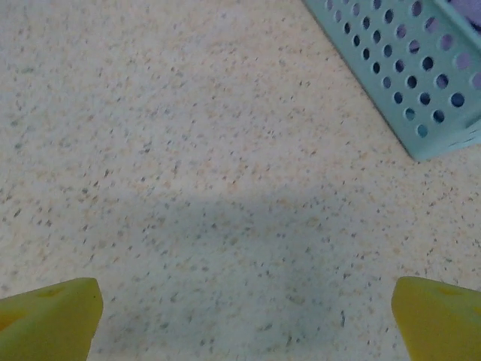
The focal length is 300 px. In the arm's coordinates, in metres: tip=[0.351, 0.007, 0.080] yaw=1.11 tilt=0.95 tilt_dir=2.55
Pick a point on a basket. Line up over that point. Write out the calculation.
Basket: pixel (411, 52)
Where the gripper would land: (223, 309)
Gap right in the picture ≈ 0.113 m
Gap up in the picture ≈ 0.150 m
Picture right, in the arm's axes = (cos(yaw), sin(yaw)) = (cos(1.11), sin(1.11)) = (0.445, 0.896)
Picture up, in the arm's axes = (-sin(yaw), cos(yaw)) = (-0.896, 0.445)
Move = gap right · picture right + gap up · picture up = 0.113 · (0.445, 0.896) + 0.150 · (-0.896, 0.445) = (-0.084, 0.168) m
Target = tip + move = (0.351, 0.007) + (-0.084, 0.168) = (0.267, 0.175) m
Length of the move = √((-0.084)² + 0.168²) = 0.188 m
Lined up before the move (within 0.02 m)? 0.188 ≥ 0.02, so no
